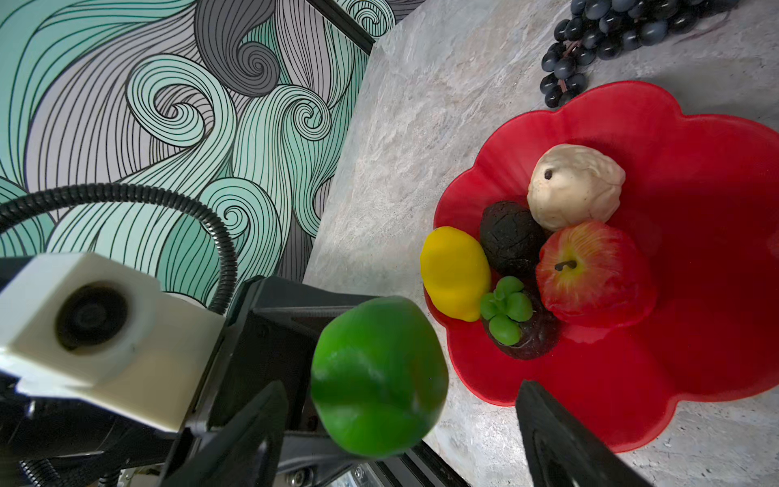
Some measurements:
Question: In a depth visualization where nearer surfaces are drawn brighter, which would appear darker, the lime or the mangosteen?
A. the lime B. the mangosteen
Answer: B. the mangosteen

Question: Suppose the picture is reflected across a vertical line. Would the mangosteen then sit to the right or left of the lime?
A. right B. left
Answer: B. left

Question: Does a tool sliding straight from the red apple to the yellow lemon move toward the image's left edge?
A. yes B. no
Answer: A. yes

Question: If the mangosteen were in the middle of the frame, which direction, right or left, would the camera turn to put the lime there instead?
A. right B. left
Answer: B. left

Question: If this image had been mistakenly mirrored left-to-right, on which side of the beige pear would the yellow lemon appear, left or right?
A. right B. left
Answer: A. right

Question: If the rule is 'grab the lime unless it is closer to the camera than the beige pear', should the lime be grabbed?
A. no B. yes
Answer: A. no

